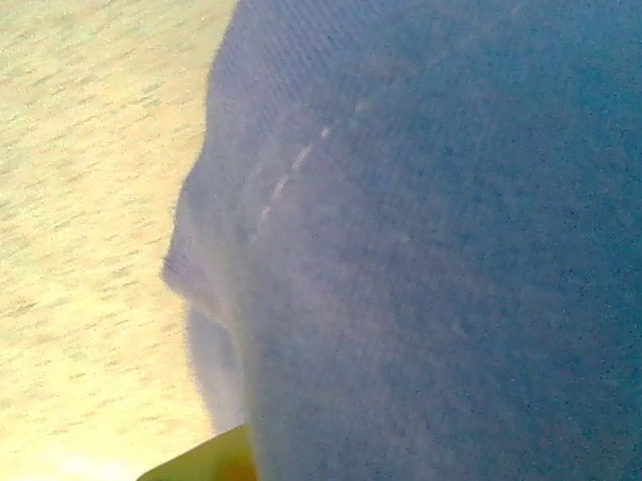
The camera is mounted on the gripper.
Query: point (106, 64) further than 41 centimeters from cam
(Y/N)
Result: N.
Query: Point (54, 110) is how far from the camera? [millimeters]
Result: 300 millimeters.
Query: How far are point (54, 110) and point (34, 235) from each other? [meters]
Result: 0.072 meters.
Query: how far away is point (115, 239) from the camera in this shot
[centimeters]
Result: 29.2 centimeters.
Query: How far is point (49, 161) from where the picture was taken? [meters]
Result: 0.299 meters.
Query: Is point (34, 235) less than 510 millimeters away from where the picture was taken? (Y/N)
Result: Y.
